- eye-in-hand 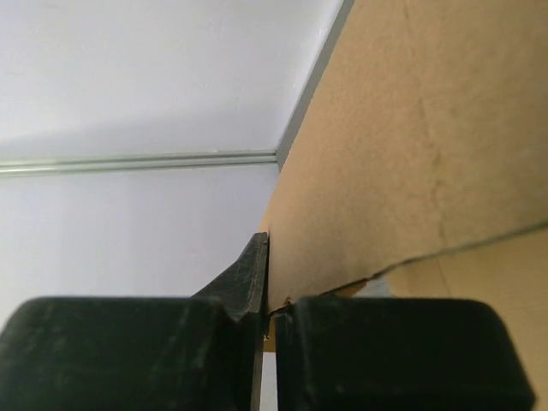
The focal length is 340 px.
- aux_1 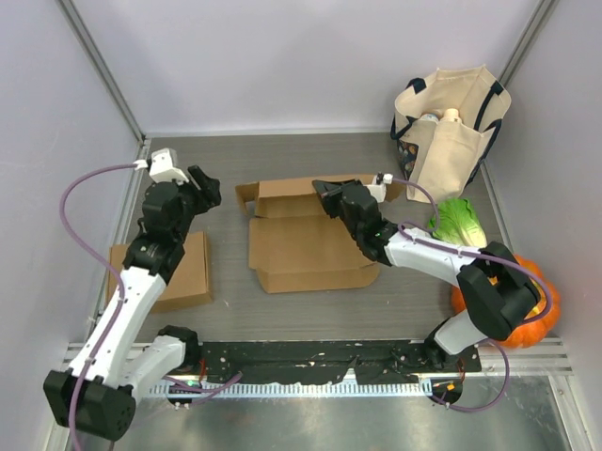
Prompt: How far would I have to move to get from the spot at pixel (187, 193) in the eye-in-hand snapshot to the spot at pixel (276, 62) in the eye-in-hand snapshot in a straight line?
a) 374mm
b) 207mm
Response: a

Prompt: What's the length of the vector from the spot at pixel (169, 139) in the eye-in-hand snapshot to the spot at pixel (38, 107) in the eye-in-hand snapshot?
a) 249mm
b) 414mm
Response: a

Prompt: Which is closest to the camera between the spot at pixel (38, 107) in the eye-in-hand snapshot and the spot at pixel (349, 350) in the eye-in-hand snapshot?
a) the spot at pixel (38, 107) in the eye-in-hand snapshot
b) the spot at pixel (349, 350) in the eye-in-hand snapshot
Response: b

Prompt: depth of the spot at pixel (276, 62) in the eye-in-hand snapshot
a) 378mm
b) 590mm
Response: b

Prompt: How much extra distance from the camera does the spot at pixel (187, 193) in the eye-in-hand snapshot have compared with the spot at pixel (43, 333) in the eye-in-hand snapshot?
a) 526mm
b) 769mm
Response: b

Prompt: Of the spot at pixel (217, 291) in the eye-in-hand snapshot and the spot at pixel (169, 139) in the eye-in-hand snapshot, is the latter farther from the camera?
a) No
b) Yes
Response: b

